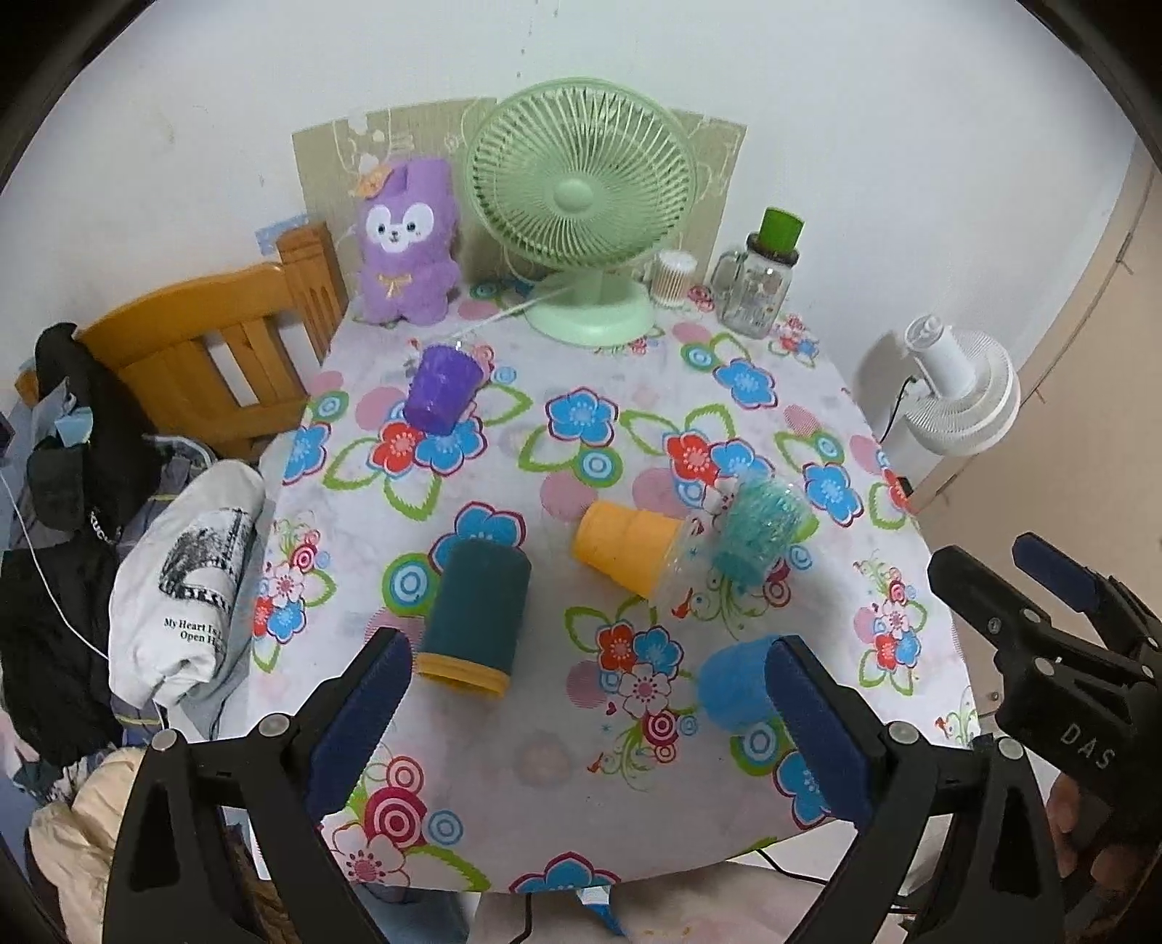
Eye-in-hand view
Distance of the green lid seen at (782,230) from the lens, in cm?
~44.0 cm.
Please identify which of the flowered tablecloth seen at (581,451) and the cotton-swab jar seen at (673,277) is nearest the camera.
The flowered tablecloth.
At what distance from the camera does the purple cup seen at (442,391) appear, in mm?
~402 mm.
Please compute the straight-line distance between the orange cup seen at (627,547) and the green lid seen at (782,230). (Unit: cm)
~44.8 cm.
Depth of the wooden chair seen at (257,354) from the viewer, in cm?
~56.5 cm.
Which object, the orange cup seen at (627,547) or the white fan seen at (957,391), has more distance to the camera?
The white fan.
